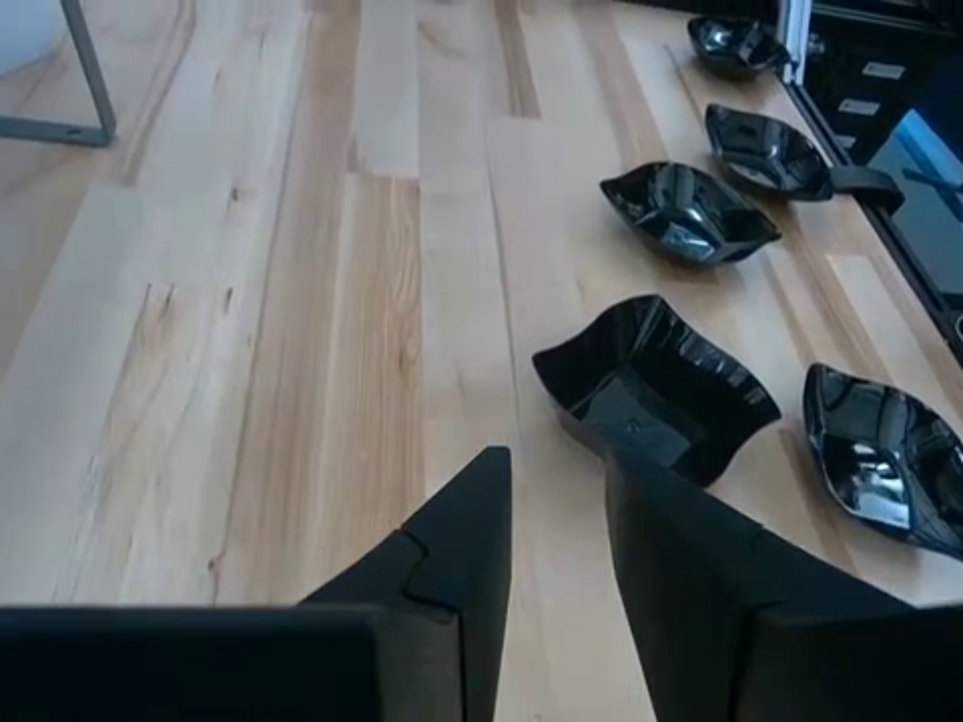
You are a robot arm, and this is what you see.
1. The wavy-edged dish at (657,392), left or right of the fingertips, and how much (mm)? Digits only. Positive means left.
-64
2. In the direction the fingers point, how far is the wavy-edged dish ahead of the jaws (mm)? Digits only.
198
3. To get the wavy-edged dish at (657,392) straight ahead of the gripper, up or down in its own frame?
down
